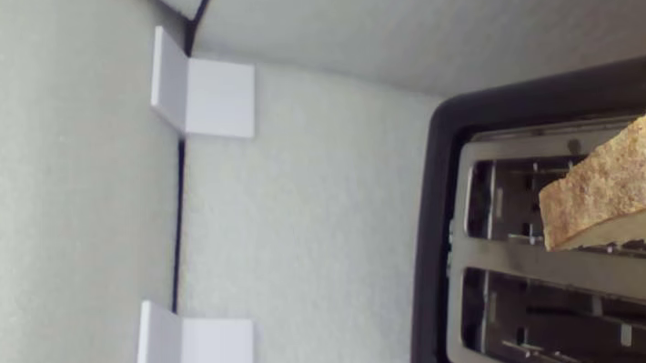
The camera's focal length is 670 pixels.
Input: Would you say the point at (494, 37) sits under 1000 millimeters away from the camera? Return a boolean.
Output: True
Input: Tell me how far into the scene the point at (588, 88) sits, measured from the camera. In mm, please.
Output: 387 millimeters
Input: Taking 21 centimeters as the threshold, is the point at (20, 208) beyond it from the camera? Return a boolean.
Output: True
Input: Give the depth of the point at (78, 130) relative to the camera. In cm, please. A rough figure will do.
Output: 44 centimeters
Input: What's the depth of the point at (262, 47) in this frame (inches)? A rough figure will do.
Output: 24 inches
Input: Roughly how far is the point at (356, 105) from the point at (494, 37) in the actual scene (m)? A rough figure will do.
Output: 0.14 meters
